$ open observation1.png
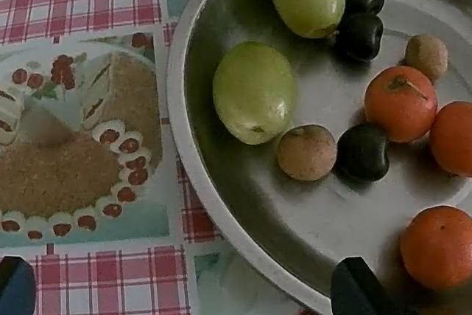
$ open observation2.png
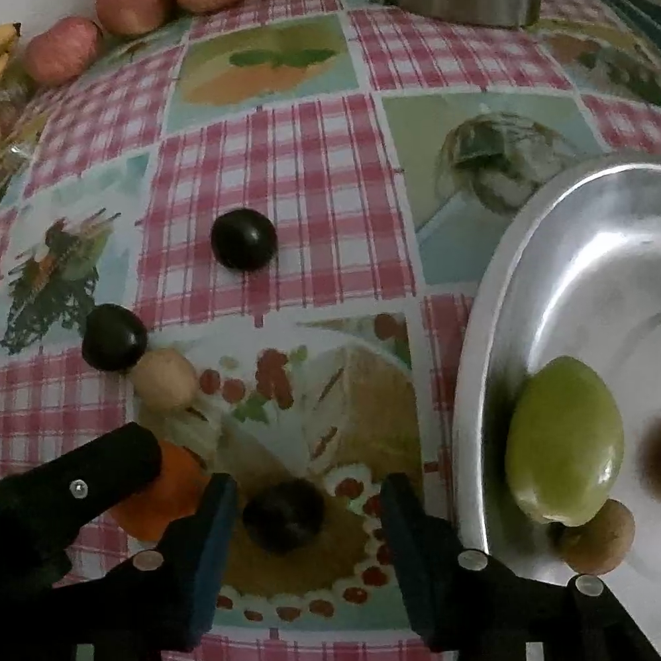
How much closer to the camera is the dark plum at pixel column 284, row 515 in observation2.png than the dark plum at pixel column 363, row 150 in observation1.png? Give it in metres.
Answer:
0.069 meters
